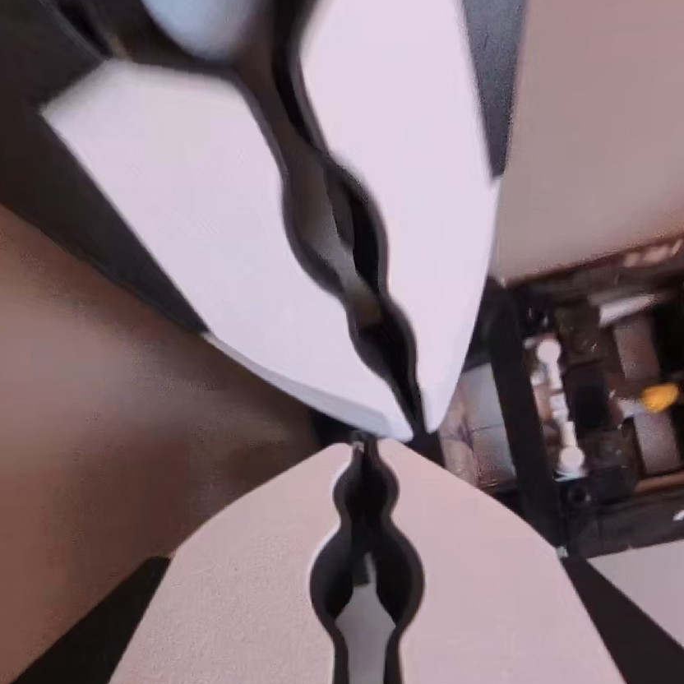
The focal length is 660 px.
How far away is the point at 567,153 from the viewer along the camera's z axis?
199mm

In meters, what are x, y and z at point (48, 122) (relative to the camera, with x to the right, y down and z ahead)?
(-0.044, -0.031, 0.113)

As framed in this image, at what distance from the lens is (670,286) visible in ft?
0.54

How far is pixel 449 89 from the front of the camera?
12.1cm

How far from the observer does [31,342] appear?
235 mm

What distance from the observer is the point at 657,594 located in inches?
6.59

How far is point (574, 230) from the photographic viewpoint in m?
0.19

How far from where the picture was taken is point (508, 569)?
8.8 centimetres

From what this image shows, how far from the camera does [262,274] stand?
0.13 metres

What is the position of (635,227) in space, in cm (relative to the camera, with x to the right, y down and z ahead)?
(8.1, -2.8, 19.0)

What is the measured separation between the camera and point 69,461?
224mm
